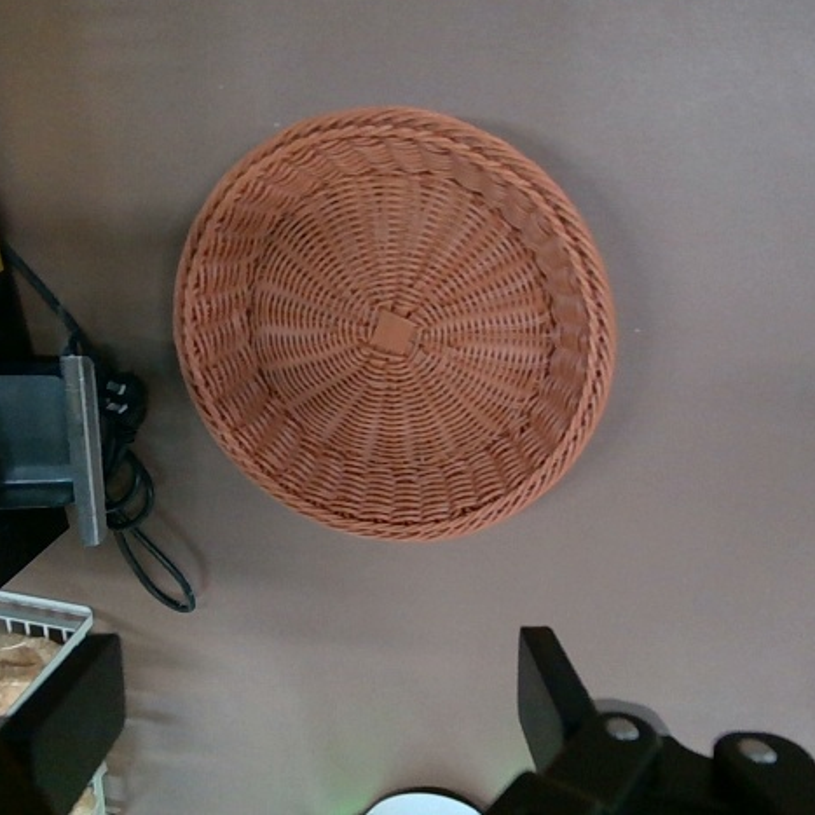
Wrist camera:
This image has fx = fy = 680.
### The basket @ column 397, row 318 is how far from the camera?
48.0 centimeters.

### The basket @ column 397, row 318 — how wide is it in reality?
28.9 centimeters.

